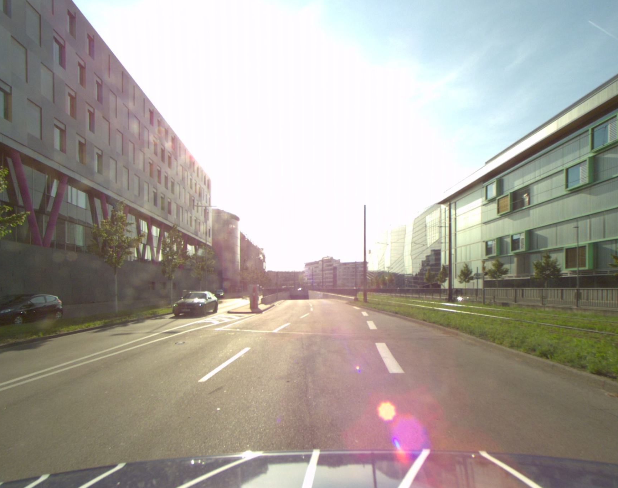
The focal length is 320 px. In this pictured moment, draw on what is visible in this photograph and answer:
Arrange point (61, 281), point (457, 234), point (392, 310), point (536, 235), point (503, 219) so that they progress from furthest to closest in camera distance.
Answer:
point (457, 234), point (503, 219), point (536, 235), point (61, 281), point (392, 310)

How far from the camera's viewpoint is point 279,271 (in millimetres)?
50662

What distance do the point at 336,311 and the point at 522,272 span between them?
48790 millimetres

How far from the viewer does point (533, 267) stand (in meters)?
50.0

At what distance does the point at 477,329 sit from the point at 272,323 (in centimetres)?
892

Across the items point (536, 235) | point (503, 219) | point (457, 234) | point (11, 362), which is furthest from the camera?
point (457, 234)

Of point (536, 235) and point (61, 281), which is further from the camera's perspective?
point (536, 235)

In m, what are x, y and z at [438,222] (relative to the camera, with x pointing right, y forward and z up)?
(12.57, 31.47, 1.89)

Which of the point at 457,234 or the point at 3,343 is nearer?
the point at 3,343

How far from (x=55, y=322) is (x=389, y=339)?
15.9 meters

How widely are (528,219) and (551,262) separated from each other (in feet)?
46.7

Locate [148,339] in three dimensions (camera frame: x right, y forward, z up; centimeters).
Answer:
(-525, 1048, -319)

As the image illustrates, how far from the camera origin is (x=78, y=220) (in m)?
33.0

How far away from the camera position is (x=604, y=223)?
39.1 metres

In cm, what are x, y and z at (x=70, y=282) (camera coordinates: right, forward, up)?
(-2157, 2981, -368)

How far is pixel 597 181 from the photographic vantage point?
134 feet

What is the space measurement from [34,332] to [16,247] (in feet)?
54.8

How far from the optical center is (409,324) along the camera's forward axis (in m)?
11.5

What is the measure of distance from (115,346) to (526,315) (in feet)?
53.4

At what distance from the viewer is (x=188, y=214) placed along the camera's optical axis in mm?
62893

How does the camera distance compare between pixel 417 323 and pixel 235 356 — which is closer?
pixel 235 356

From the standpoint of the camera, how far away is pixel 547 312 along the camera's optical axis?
51.7ft

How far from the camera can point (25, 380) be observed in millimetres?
6038
